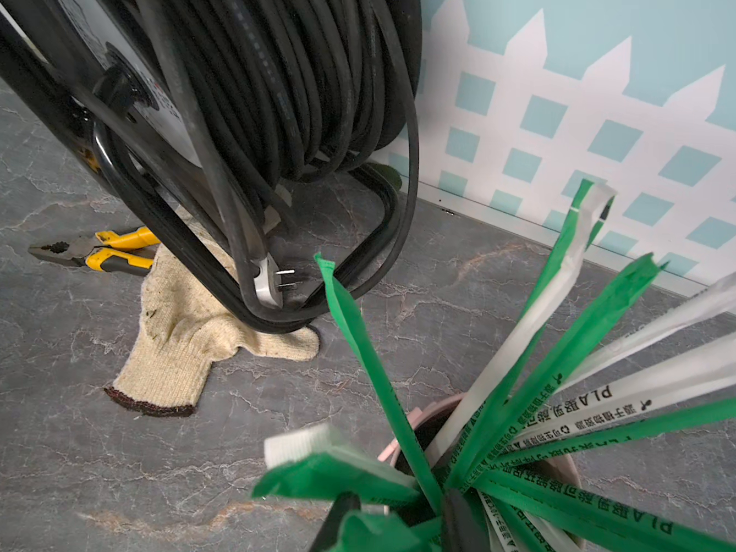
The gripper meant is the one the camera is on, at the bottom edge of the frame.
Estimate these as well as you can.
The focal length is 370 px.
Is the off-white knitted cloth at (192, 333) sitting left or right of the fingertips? Left.
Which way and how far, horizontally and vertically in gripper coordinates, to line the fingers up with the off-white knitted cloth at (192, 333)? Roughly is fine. Left 20 cm, down 8 cm.
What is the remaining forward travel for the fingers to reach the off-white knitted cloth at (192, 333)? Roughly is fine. 24 cm.
